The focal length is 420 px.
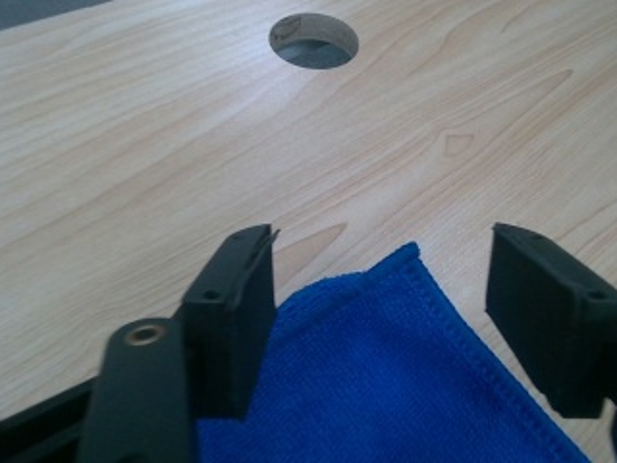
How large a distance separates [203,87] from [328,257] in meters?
0.108

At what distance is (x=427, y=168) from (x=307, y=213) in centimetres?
6.0

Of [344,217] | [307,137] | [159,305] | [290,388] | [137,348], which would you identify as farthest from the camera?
[307,137]

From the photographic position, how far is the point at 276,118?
199 mm

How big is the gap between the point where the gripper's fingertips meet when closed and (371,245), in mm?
53

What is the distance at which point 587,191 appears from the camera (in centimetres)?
18.6

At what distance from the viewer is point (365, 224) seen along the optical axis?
0.170 meters

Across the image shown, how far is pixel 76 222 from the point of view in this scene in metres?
0.165

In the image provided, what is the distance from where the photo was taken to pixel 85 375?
137 mm

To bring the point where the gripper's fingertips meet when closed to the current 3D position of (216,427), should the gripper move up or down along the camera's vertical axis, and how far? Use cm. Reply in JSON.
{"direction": "down", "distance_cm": 4.0}

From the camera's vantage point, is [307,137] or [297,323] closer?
[297,323]

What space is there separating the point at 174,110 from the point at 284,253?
9.0 centimetres

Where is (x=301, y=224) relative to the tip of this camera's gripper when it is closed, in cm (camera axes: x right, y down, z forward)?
(-2.0, -1.0, 5.6)

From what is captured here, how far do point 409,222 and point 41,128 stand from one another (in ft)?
0.535

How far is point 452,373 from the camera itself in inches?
5.33

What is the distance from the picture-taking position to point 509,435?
0.417 feet

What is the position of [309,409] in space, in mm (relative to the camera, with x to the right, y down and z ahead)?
(1, 55, 130)

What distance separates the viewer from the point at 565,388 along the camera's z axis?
72 mm

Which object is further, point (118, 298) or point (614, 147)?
point (614, 147)

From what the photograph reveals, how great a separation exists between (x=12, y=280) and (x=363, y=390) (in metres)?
0.126

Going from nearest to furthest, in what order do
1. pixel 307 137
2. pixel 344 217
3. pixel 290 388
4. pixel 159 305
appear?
pixel 290 388 → pixel 159 305 → pixel 344 217 → pixel 307 137

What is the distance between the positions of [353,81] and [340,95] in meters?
0.013

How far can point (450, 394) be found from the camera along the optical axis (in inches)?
5.23

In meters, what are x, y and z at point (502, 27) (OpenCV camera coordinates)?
(0.120, -0.126, 0.249)

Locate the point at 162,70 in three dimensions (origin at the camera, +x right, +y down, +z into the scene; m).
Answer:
(-0.071, -0.079, 0.211)

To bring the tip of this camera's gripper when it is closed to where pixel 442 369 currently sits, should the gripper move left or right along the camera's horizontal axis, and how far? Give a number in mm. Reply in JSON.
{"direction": "right", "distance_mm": 27}
